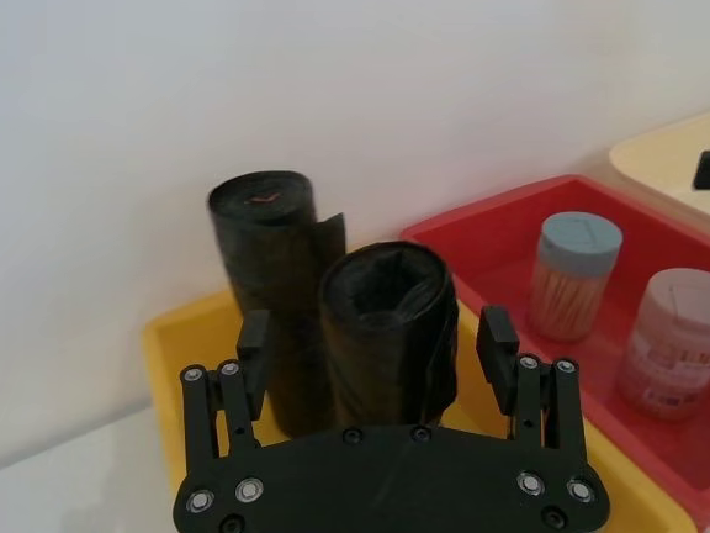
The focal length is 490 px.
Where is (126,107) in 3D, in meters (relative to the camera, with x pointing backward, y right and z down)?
(-0.236, -0.111, -0.077)

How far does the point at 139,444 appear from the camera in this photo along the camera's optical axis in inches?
12.11

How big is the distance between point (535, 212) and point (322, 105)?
21.9cm

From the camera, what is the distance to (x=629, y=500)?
19.4 cm

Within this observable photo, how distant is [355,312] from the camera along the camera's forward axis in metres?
0.153

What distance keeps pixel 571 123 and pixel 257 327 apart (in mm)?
358

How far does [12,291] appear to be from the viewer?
10.07 inches

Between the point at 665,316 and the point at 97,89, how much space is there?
310mm

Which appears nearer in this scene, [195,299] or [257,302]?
[257,302]

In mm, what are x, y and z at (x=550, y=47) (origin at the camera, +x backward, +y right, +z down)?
(-360, 146, -163)

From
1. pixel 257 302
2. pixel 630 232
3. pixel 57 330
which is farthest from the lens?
pixel 630 232

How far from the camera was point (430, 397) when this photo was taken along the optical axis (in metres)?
0.163

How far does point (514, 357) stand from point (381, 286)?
49 millimetres

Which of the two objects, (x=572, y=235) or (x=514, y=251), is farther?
(x=514, y=251)

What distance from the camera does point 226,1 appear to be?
0.774ft

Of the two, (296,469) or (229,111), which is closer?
(296,469)

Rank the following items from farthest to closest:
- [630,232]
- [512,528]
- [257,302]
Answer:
[630,232] > [257,302] > [512,528]

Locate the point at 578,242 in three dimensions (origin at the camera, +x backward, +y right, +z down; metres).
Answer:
(-0.314, 0.146, -0.016)

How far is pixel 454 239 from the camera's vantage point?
380 mm

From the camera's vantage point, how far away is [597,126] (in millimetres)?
428

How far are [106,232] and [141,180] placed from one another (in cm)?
3.5

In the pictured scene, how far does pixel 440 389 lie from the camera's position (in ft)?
0.542

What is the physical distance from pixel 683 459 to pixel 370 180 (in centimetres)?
25.2
